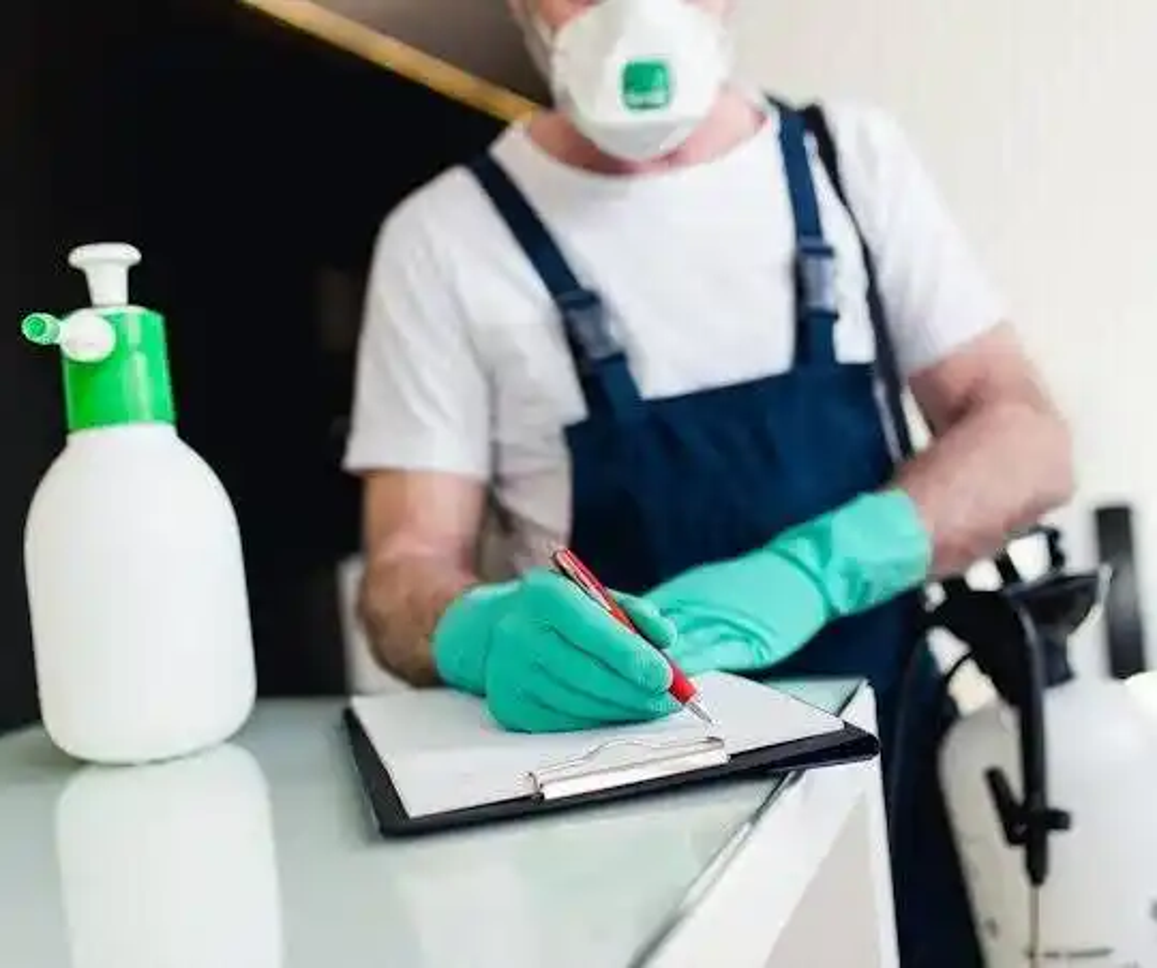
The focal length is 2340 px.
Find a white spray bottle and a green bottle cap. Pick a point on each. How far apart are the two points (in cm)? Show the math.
White spray bottle: at (131, 549), depth ~ 124.6 cm
Green bottle cap: at (110, 348), depth ~ 125.4 cm
Gap across the image ~ 10.9 cm
Depth gap = 125.4 - 124.6 = 0.8 cm
Straight-line distance = sqrt(gap across the image**2 + depth gap**2) = sqrt(10.9**2 + 0.8**2) = 10.9 cm
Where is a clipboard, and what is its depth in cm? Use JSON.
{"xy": [605, 776], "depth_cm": 108.3}
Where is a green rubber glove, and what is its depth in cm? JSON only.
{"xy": [795, 585], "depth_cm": 139.9}
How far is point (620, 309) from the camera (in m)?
1.566
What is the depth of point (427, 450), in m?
1.590
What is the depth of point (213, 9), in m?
1.686
